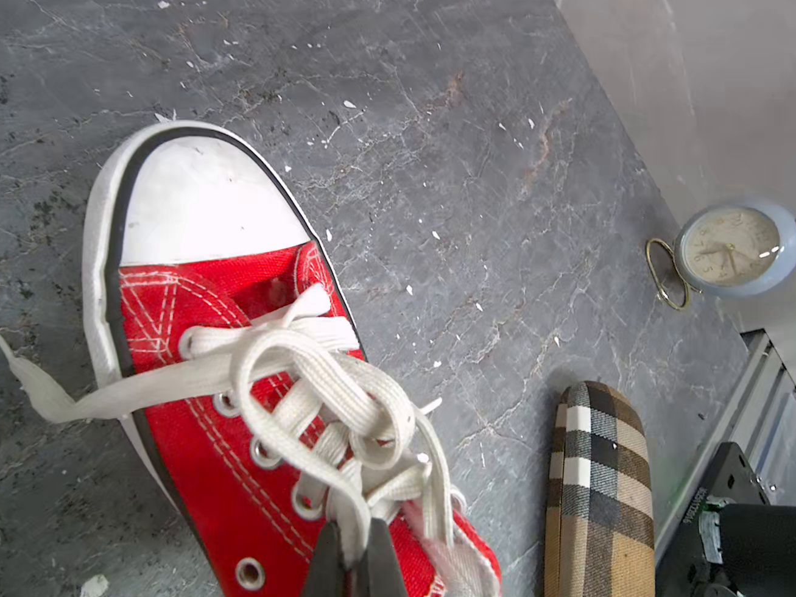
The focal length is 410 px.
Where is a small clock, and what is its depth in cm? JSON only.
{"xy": [732, 248], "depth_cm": 37.7}
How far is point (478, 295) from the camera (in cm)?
29.2
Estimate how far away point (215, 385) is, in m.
0.105
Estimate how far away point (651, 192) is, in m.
0.473
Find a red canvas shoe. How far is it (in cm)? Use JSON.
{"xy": [214, 324], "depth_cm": 12.5}
